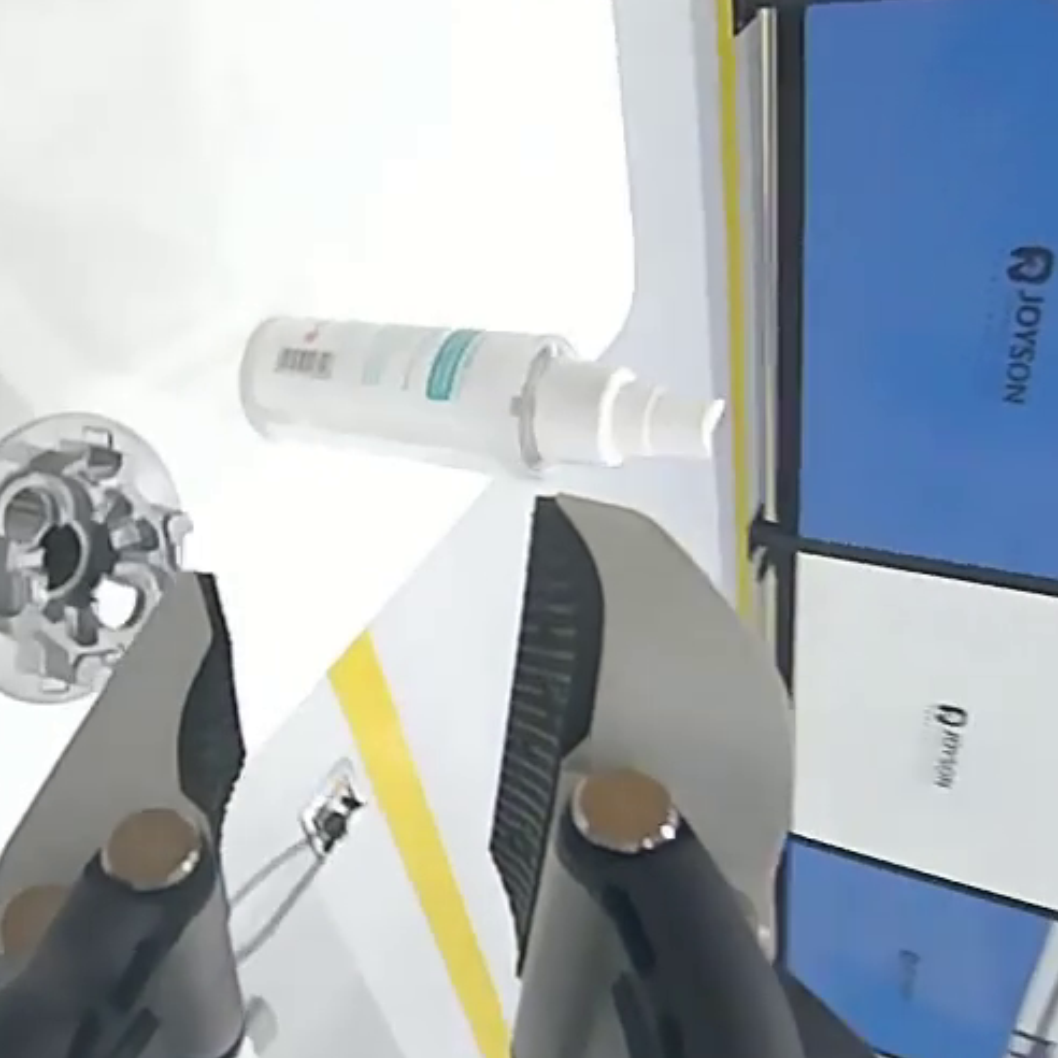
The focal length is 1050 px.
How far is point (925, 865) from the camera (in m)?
3.620
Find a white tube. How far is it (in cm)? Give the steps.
Pixel: (418, 392)
Edge pixels: (242, 376), (717, 424)
Size in pixels = √((717 - 242)² + (424 - 376)²) = 477 px
Real size ≈ 13.6 cm
Depth = focal length × real size / size in pixels = 1050 × 13.6 / 477 = 29.9 cm
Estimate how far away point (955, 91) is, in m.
2.081
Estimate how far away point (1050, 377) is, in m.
2.338
